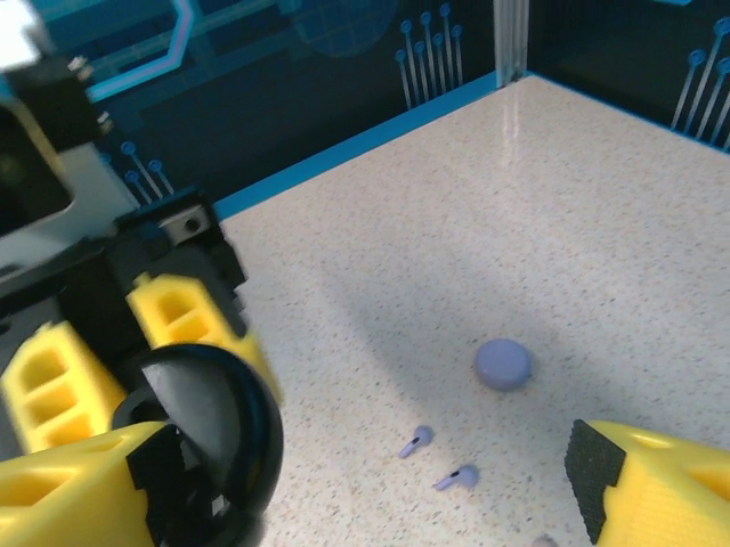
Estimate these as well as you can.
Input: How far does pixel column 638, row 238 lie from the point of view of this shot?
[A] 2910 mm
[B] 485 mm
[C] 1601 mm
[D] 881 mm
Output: B
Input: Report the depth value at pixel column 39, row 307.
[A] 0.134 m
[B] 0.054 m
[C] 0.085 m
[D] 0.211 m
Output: A
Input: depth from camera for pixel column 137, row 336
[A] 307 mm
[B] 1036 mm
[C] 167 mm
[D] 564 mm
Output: C
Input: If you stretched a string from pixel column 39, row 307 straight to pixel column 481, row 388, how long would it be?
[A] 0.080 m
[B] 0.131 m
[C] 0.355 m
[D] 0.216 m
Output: C
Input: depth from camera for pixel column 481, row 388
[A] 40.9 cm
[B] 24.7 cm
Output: A
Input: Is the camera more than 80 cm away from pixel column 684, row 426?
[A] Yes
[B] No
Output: B
